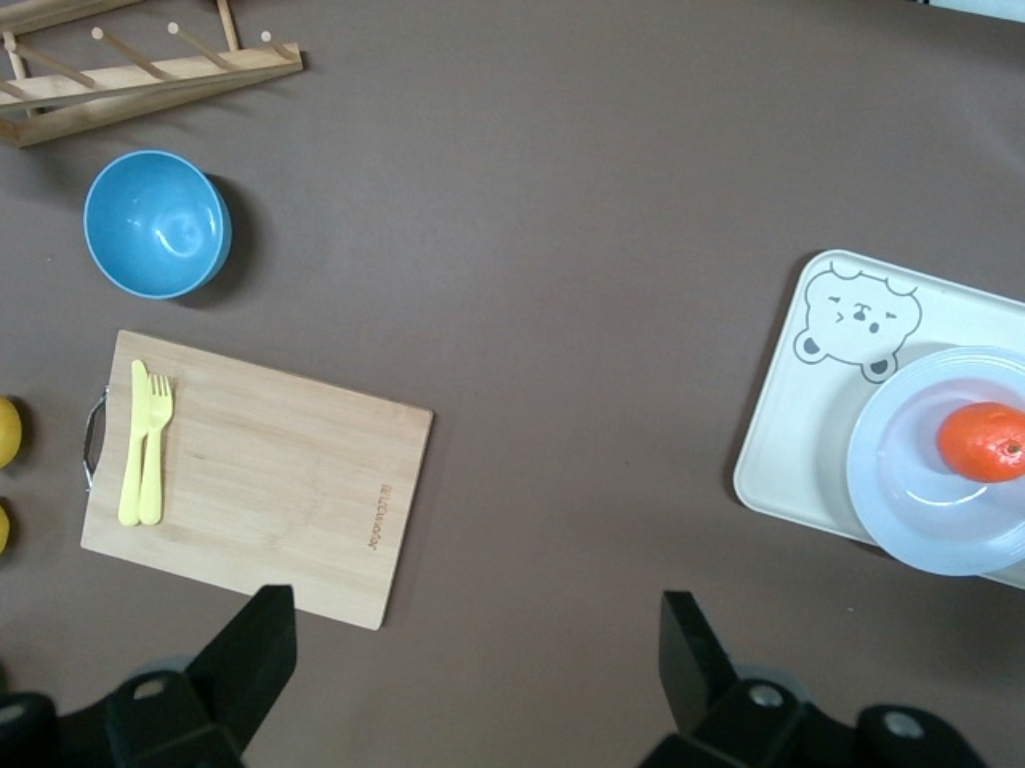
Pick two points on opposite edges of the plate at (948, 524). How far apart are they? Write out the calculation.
Actual size ≈ 21.7 cm
Edge pixels: (935, 352), (935, 573)
Apparent size = 573 − 352 = 221 px
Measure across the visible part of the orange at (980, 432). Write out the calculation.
Actual size ≈ 7.3 cm
Edge pixels: (980, 402), (980, 480)
Apparent size = 480 − 402 = 78 px
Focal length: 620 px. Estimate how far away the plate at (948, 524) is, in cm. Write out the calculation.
Depth = focal length × actual size ÷ apparent size = 620 × 21.7 ÷ 221 = 60.9 cm
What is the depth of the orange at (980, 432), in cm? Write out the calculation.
Depth = focal length × actual size ÷ apparent size = 620 × 7.3 ÷ 78 = 58.0 cm
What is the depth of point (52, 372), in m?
0.644
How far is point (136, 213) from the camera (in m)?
0.599
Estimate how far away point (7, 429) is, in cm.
62.3
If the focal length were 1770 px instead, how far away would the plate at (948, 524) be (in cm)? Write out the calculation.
Depth = focal length × actual size ÷ apparent size = 1770 × 21.7 ÷ 221 = 173.8 cm
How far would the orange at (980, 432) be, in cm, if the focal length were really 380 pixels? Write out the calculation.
Depth = focal length × actual size ÷ apparent size = 380 × 7.3 ÷ 78 = 35.6 cm
